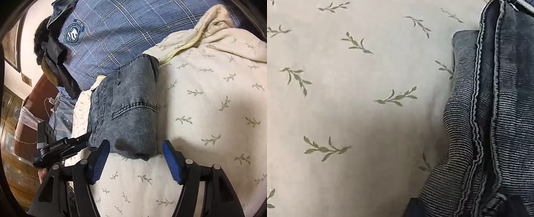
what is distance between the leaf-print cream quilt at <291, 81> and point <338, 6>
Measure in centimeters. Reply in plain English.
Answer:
distance from the leaf-print cream quilt at <291, 81> to point <338, 6> is roughly 8.0 cm
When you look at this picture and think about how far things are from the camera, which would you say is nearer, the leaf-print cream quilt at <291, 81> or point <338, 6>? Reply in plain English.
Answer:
Between the leaf-print cream quilt at <291, 81> and point <338, 6>, the lens is nearest to the leaf-print cream quilt at <291, 81>.
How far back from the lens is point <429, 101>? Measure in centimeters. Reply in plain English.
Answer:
The distance between the lens and point <429, 101> is 15.3 cm.
